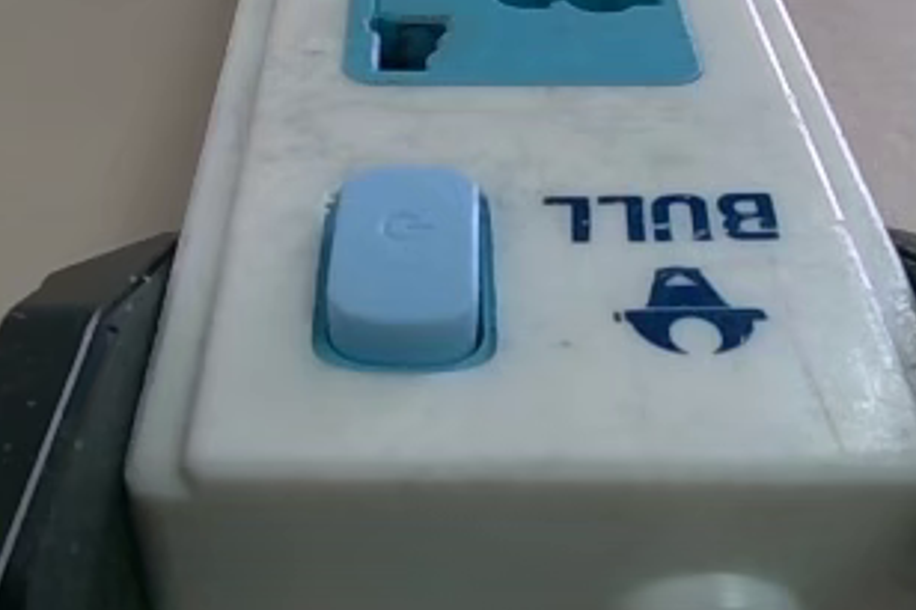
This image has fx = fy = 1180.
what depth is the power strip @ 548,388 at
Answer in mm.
Approximately 79 millimetres
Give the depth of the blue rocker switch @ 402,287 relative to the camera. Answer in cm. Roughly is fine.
Approximately 8 centimetres
